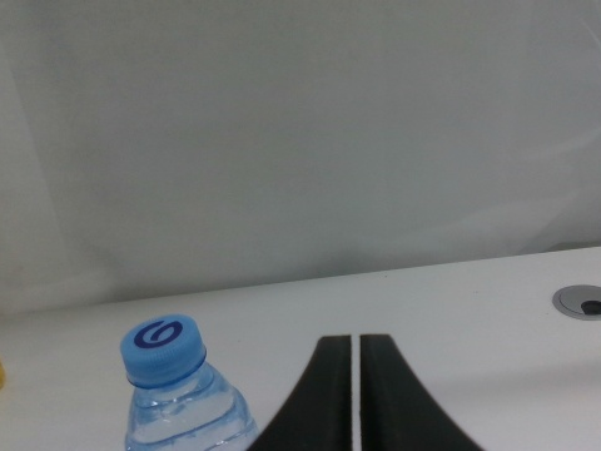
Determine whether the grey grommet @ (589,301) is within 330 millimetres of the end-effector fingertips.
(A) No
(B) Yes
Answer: A
